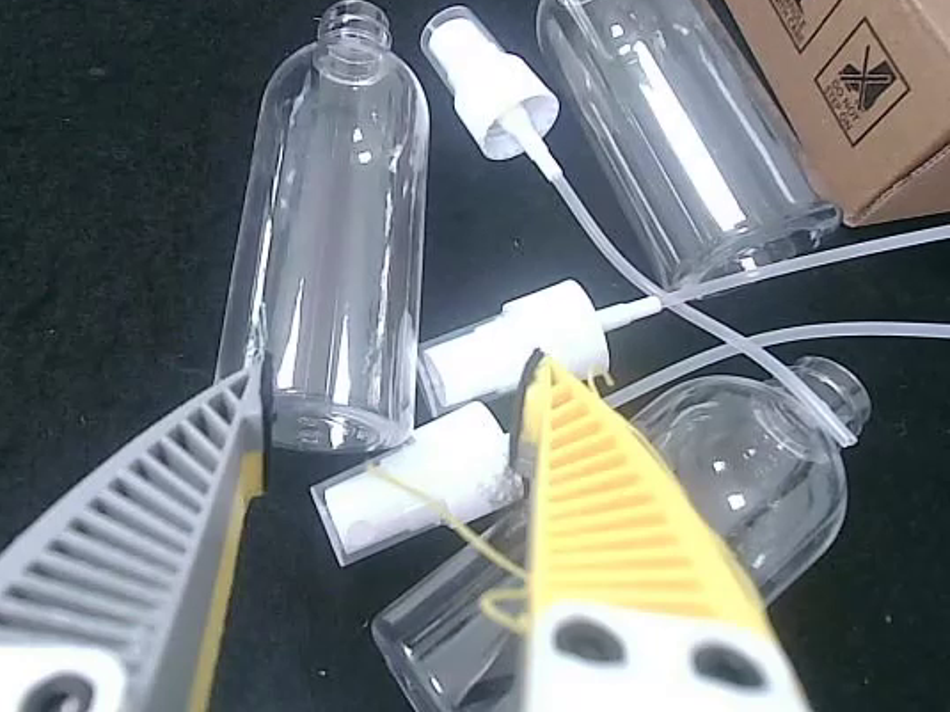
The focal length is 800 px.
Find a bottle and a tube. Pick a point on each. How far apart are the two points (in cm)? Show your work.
Bottle: at (324, 293), depth ≈ 17.6 cm
Tube: at (846, 329), depth ≈ 21.0 cm
Offset across the image ≈ 13.4 cm
Depth offset = 21.0 − 17.6 = 3.4 cm
Total distance = √(offset across the image² + depth offset²) = √(13.4² + 3.4²) = 13.8 cm
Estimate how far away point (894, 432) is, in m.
0.198
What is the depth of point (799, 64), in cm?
22.9
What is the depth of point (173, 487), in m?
0.098
